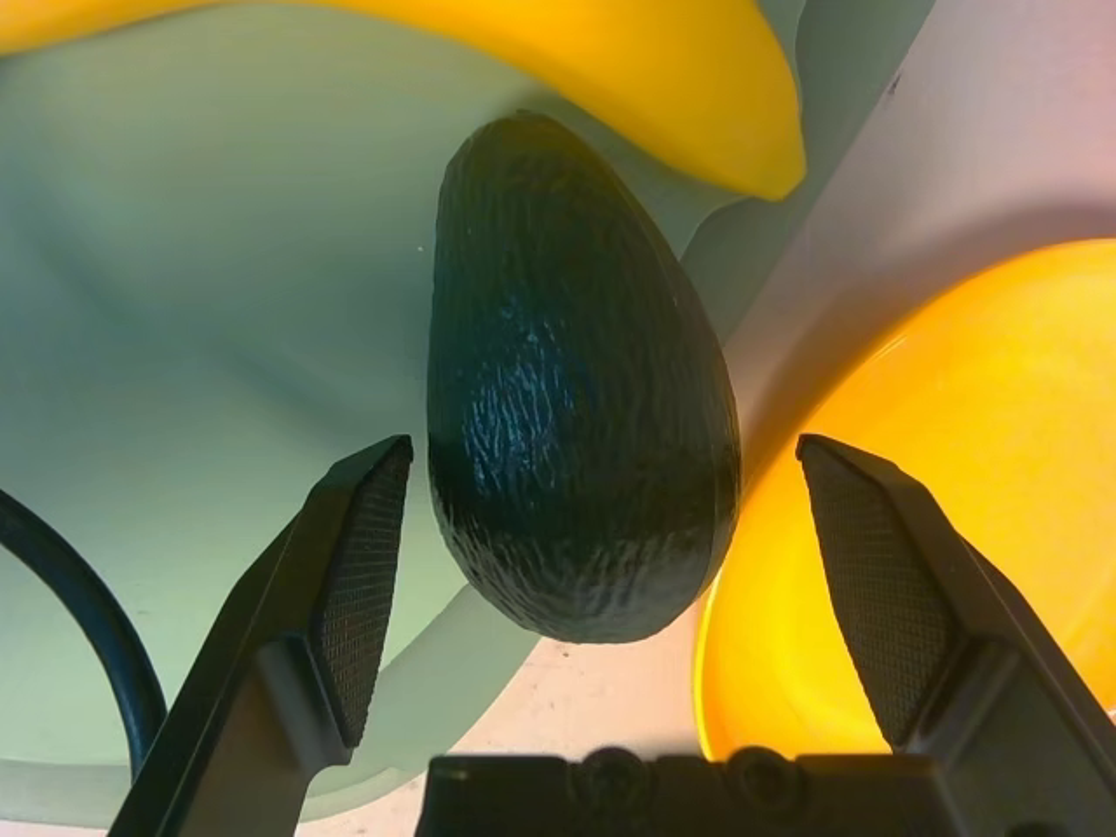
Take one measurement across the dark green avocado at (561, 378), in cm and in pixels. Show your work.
Physical size ≈ 4.9 cm
Endpoints: (428, 378), (728, 378)
Size in pixels = 728 - 428 = 300 px
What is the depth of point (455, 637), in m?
0.178
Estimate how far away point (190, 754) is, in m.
0.065
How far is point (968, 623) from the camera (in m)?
0.078
